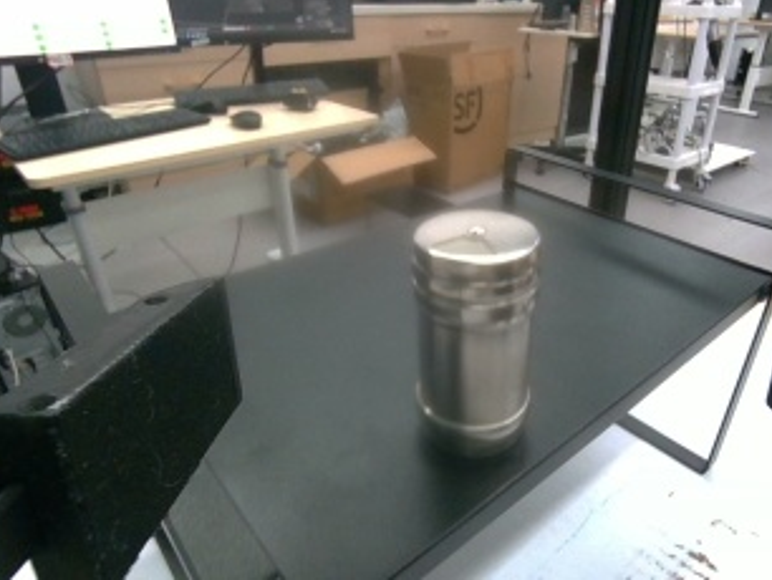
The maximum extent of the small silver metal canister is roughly 3 inches.
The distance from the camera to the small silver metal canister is 6 inches.
